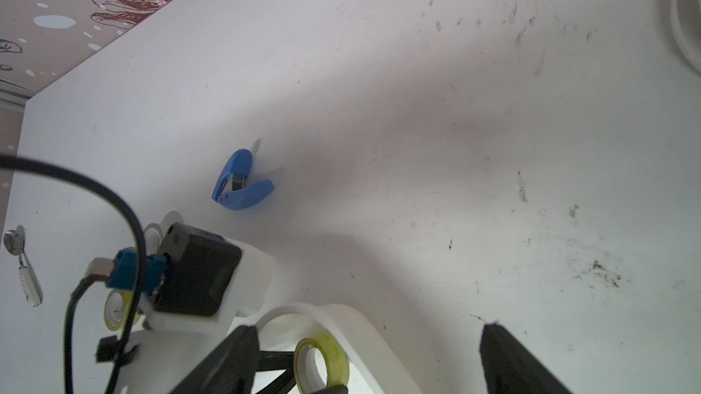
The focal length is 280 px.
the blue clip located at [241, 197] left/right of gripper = left
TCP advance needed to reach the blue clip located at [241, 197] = 0.178 meters
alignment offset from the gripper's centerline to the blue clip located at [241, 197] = 0.124 meters left, 0.052 meters down
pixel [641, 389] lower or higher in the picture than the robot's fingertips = lower
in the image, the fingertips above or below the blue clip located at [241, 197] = below
